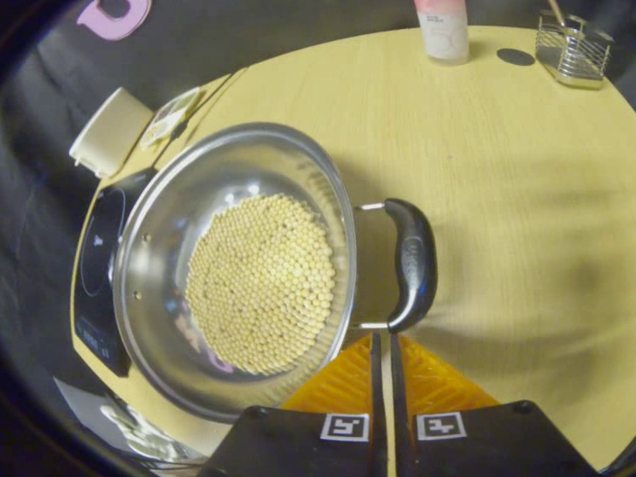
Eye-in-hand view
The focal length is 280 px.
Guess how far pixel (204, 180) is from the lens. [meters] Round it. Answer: 0.27
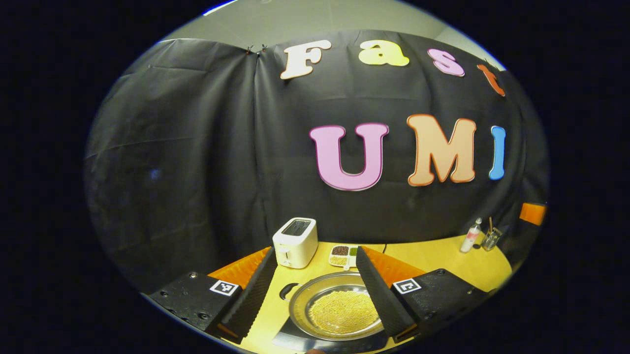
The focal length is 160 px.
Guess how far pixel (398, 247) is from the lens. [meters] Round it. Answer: 0.58
